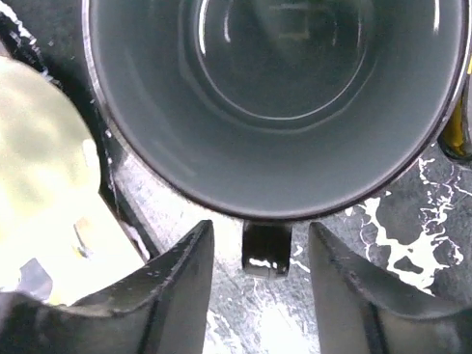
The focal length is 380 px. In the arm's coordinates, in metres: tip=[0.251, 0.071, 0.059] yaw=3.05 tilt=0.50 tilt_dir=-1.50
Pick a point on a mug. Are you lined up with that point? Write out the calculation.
Mug: pixel (271, 71)
Spot straight below the gripper: (260, 230)
Gap right in the image ≈ 0.002 m
Gap up in the image ≈ 0.057 m
Image right, in the arm's axes = (cos(yaw), sin(yaw)) = (cos(3.05), sin(3.05)) = (-0.996, 0.091)
Image up, in the arm's axes = (-sin(yaw), cos(yaw)) = (-0.091, -0.996)
Move = gap right · image right + gap up · image up = 0.002 · (-0.996, 0.091) + 0.057 · (-0.091, -0.996) = (-0.007, -0.057) m
New position = tip + move = (0.251, 0.071) + (-0.007, -0.057) = (0.244, 0.014) m
Distance to move = √((-0.007)² + (-0.057)²) = 0.057 m
Lined up (within 0.02 m)? 0.057 ≥ 0.02, so no
